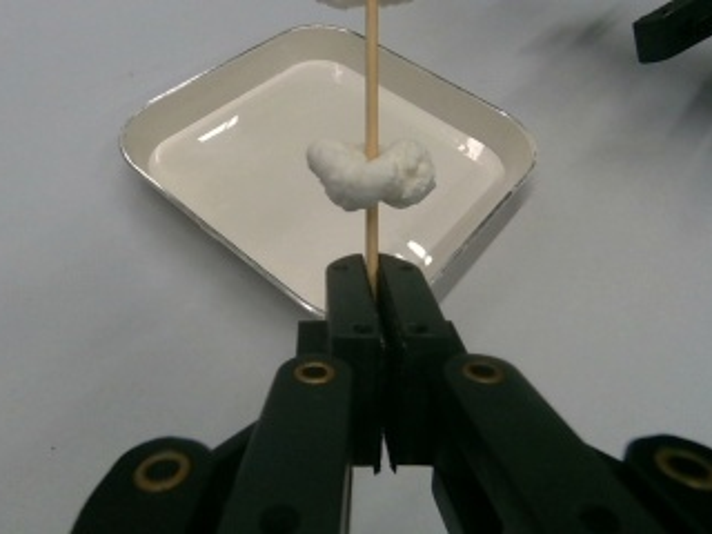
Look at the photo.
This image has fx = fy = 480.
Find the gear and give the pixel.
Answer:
Not visible.
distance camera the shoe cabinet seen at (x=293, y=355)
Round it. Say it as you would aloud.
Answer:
Shoe cabinet not found.
